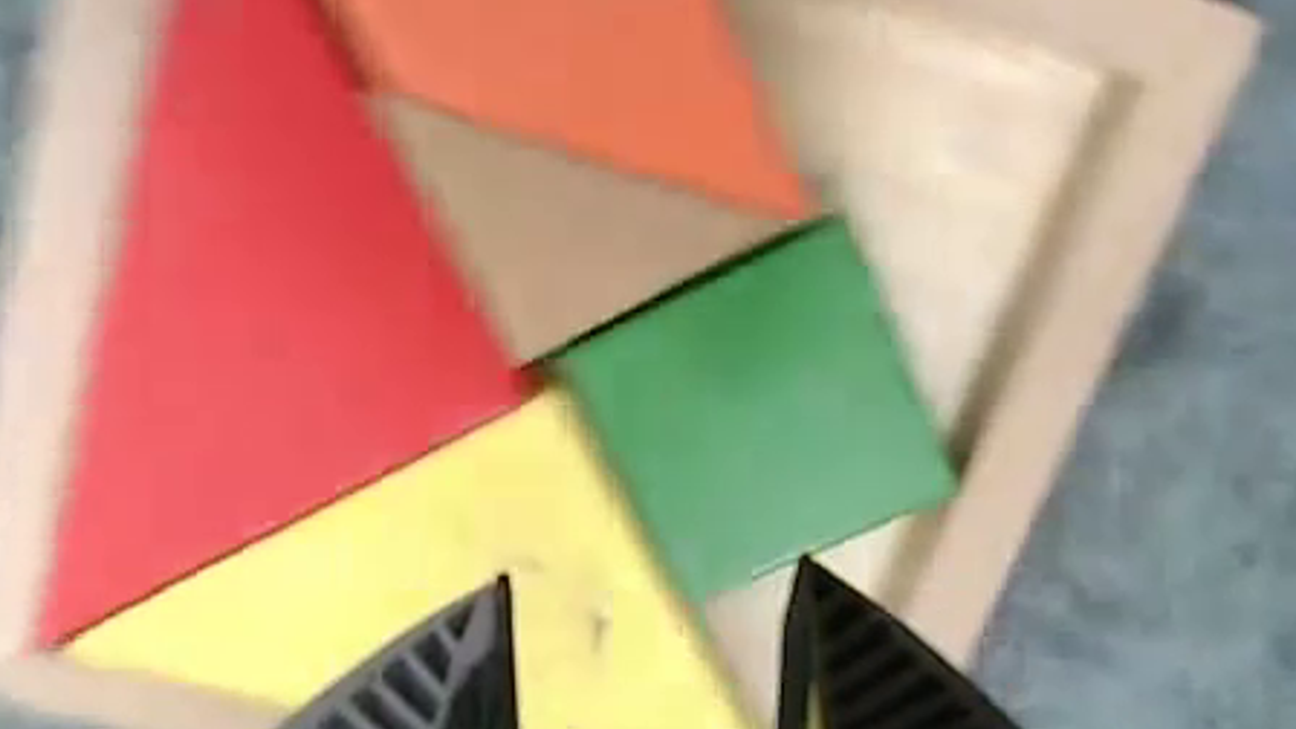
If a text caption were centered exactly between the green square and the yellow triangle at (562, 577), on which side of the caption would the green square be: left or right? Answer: Right
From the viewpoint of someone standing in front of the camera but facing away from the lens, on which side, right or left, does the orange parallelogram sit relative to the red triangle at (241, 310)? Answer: Right
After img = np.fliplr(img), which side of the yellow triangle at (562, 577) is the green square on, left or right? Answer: Left
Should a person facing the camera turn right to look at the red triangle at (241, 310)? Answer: Yes
